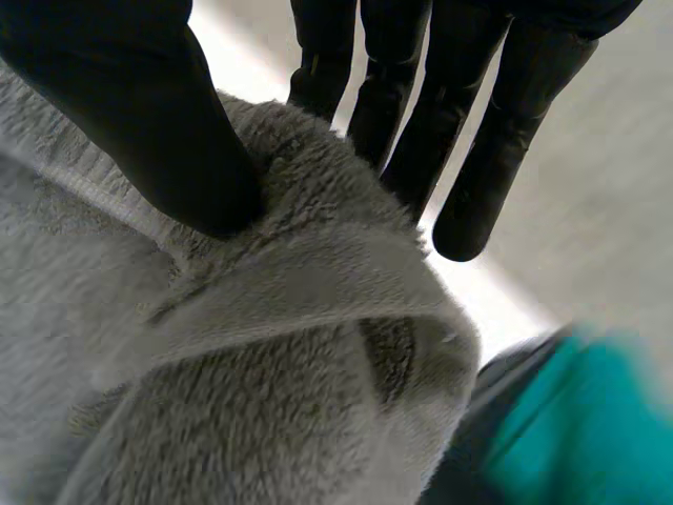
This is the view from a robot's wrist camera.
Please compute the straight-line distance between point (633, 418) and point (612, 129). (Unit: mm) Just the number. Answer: 385
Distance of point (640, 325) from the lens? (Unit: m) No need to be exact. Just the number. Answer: 0.53
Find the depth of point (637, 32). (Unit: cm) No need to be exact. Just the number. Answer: 46
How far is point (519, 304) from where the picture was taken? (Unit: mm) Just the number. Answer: 574
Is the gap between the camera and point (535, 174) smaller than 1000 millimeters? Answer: Yes
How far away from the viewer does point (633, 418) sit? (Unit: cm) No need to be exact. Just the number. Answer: 24
